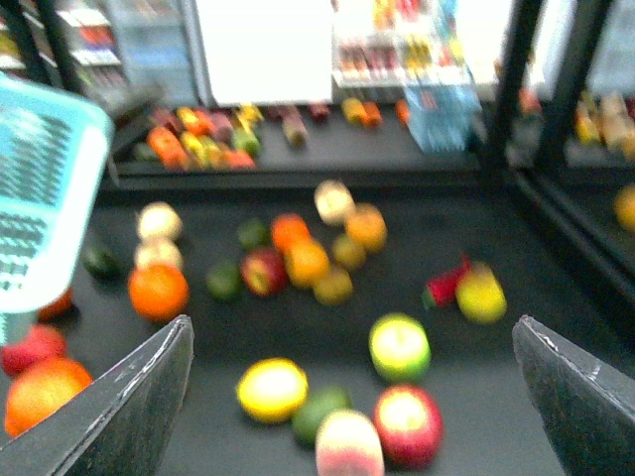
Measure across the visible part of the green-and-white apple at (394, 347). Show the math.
True span ≈ 8.1 cm
Edge pixels: (370, 347), (429, 347)
Span in pixels = 429 − 370 = 59 px
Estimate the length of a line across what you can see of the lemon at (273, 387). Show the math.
True span ≈ 8.5 cm
Edge pixels: (249, 414), (295, 365)
Span in pixels = √((295 − 249)² + (414 − 365)²) = 67 px
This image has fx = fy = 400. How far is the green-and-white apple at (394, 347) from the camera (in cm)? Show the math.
Distance = focal length × true span ÷ span in pixels = 400 × 8.1 ÷ 59 = 54.9 cm
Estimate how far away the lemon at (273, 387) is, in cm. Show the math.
Distance = focal length × true span ÷ span in pixels = 400 × 8.5 ÷ 67 = 50.7 cm
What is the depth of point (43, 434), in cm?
6.2
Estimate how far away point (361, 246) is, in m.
0.81
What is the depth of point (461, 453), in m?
0.48
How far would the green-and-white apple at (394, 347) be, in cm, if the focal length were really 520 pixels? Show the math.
Distance = focal length × true span ÷ span in pixels = 520 × 8.1 ÷ 59 = 71.4 cm
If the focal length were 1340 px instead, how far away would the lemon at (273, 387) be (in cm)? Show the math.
Distance = focal length × true span ÷ span in pixels = 1340 × 8.5 ÷ 67 = 170.0 cm
